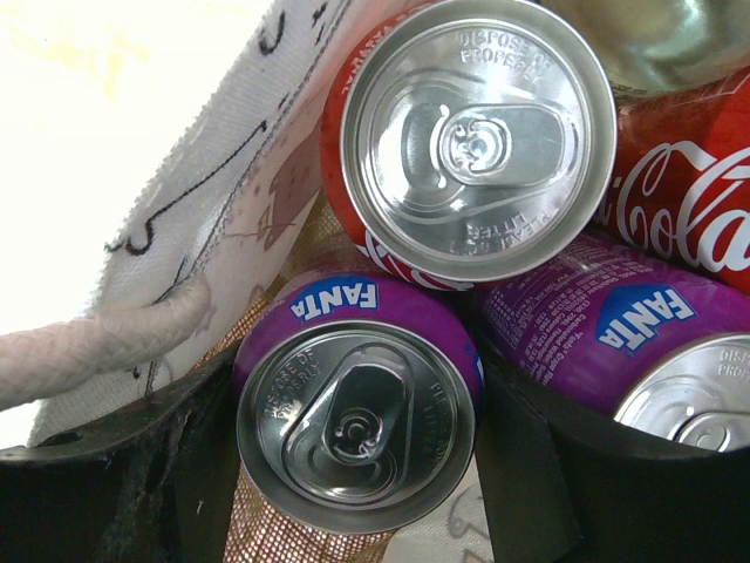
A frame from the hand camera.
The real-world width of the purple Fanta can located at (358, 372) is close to 58 mm.
